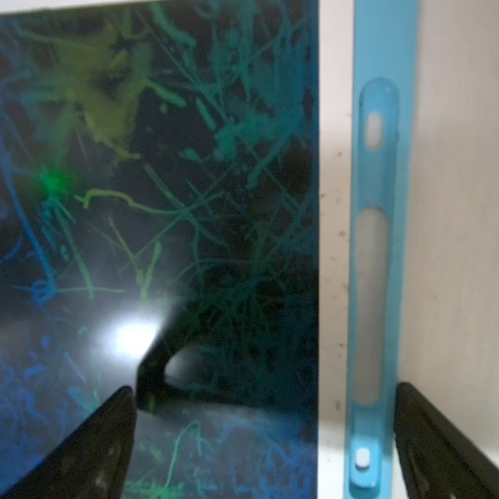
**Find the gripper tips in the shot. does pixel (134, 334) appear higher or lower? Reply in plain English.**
Pixel (134, 334) is higher in the shot.

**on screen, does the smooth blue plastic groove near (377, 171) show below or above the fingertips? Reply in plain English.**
The smooth blue plastic groove near (377, 171) appears above the fingertips in the photo.

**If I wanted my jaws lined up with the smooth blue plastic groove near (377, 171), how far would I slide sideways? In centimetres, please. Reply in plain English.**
The off-center distance of the smooth blue plastic groove near (377, 171) from the gripper centerline is 3.3 cm to the right.

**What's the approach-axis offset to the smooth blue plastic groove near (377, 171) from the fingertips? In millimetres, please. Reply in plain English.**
In the pointing direction, the distance still to close between the jaws and the smooth blue plastic groove near (377, 171) is 17 mm.

